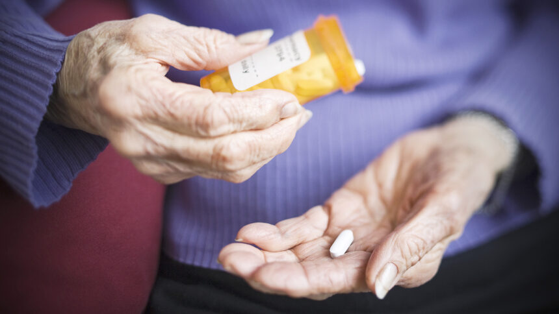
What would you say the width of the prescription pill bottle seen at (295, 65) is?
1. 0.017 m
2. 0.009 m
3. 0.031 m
3.
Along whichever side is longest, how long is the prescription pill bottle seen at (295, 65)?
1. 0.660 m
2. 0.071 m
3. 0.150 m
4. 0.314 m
2.
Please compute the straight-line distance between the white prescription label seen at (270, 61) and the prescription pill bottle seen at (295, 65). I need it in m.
0.011 m
